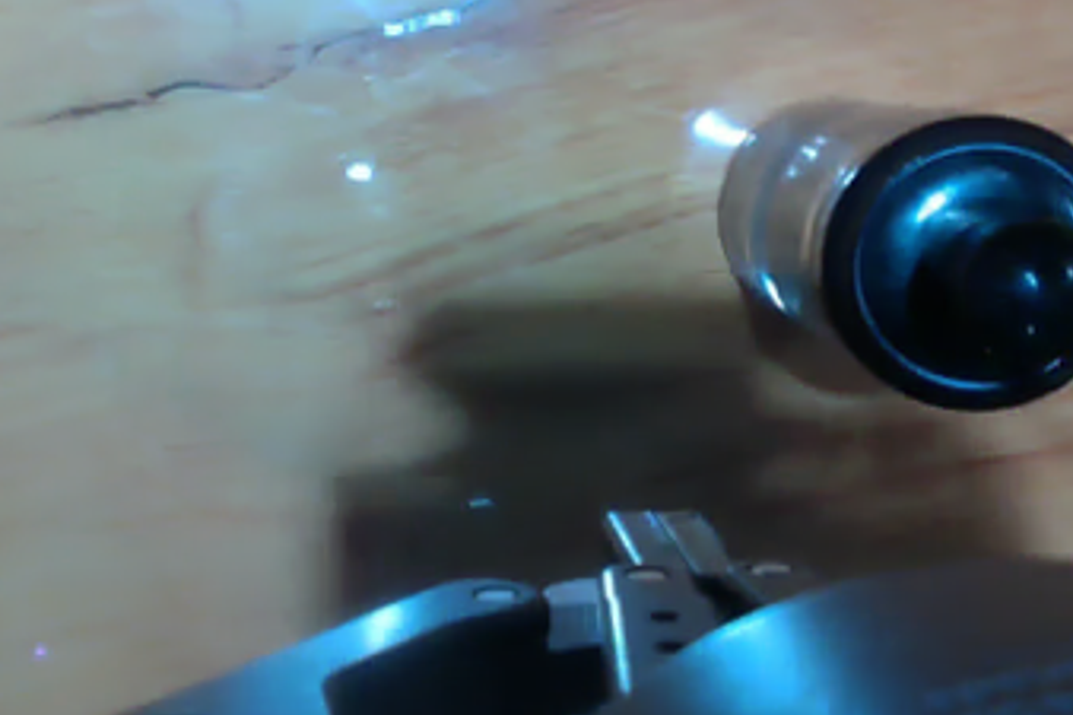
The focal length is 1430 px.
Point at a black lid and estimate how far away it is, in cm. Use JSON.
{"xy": [979, 227], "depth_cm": 29.5}
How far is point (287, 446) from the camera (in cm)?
43.0
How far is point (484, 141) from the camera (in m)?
0.42
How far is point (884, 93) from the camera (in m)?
0.42
